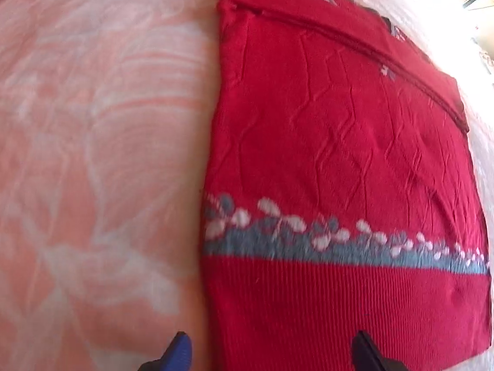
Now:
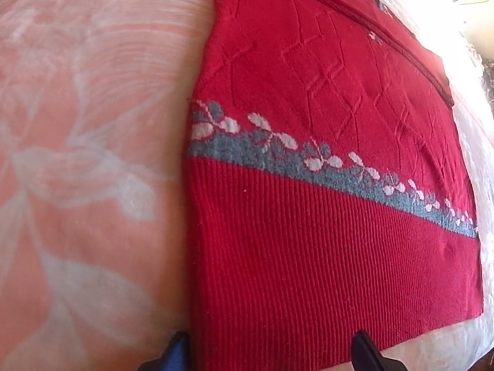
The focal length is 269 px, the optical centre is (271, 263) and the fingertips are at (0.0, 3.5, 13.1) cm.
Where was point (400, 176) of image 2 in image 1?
[408, 232]
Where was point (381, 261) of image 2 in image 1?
[383, 321]
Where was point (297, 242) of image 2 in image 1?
[303, 318]
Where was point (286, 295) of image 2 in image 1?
[293, 365]
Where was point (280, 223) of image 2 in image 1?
[289, 304]
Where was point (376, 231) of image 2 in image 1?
[380, 294]
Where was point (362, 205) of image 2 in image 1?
[368, 273]
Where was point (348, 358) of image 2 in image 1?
out of view
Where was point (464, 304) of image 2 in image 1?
[469, 343]
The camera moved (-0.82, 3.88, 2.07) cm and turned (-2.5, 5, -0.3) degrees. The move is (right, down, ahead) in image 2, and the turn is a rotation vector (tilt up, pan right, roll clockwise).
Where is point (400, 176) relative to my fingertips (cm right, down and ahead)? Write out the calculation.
In image 1: (408, 232)
Lens distortion: too large to triangulate
Depth ≈ 20.5 cm
Right of the camera ≈ 11.2 cm
Down from the camera ≈ -7.5 cm
Offset = (right, down, depth) - fingertips = (11.2, -7.5, 20.5) - (0.0, 3.5, 13.1) = (11.2, -11.0, 7.4) cm
Between the fingers? no
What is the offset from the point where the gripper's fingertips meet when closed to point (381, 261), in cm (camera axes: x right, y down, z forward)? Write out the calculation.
In image 1: (383, 321)
Lens distortion: too large to triangulate
Depth ≈ 18.0 cm
Right of the camera ≈ 7.8 cm
Down from the camera ≈ -0.1 cm
Offset = (right, down, depth) - fingertips = (7.8, -0.1, 18.0) - (0.0, 3.5, 13.1) = (7.8, -3.6, 4.9) cm
Between the fingers? no
